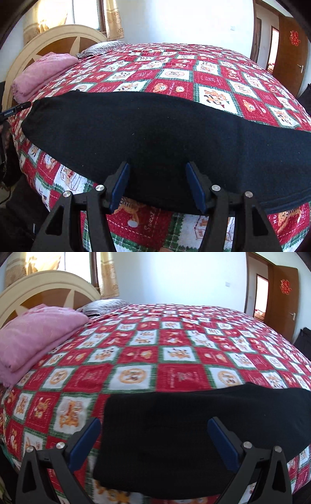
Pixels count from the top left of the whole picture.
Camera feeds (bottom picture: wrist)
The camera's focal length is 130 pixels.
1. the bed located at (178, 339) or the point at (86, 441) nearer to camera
point at (86, 441)
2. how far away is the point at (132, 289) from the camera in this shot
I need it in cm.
186.2
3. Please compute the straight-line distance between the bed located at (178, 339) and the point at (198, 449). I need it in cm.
33.2
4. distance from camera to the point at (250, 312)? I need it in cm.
292.2
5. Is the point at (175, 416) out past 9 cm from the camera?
yes
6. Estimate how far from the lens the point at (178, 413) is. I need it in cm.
16.0
